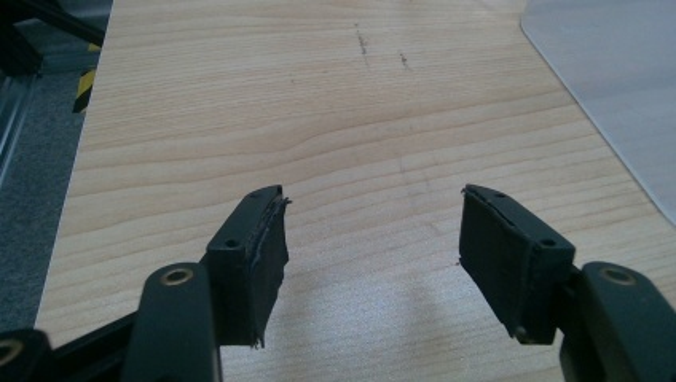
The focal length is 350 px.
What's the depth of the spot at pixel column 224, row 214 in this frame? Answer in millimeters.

146

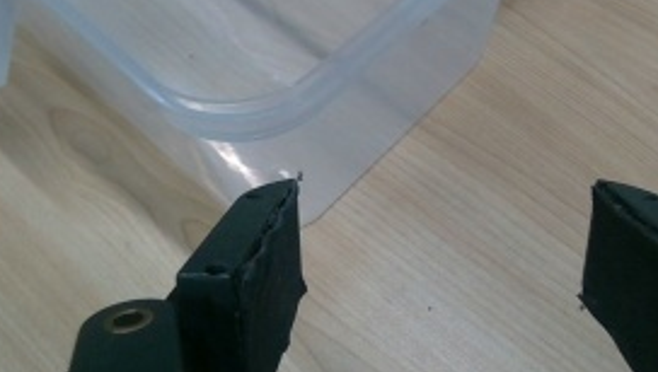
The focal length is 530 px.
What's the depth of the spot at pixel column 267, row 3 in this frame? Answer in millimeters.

317

